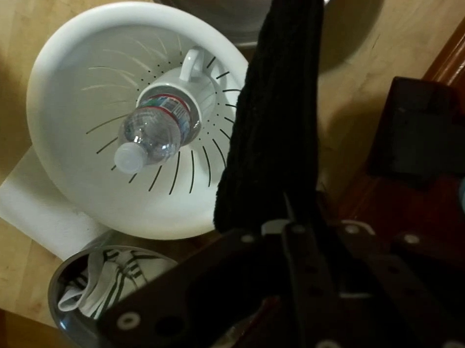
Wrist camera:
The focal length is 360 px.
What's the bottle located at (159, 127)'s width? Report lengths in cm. I'd put it at 6.0 cm.
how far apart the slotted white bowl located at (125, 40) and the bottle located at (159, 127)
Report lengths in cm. That's roughly 13.2 cm.
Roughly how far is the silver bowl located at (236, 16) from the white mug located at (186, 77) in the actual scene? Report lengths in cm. About 10.7 cm, straight-line.
